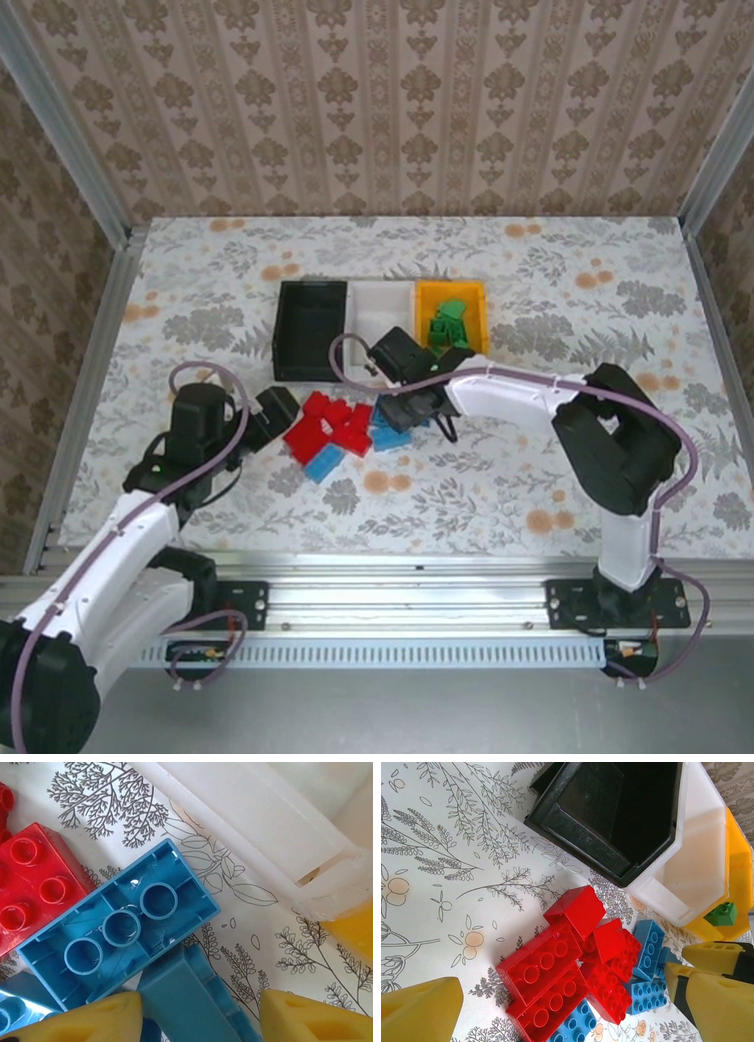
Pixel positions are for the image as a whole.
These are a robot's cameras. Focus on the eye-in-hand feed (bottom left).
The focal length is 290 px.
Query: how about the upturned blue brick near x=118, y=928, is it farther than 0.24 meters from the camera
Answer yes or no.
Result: no
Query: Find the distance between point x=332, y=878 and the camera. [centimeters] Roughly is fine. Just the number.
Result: 8
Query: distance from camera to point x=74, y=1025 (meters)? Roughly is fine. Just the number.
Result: 0.07
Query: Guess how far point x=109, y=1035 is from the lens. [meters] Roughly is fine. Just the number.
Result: 0.07
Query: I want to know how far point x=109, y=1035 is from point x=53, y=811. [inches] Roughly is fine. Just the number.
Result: 4
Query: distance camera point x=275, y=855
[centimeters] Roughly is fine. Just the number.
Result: 9
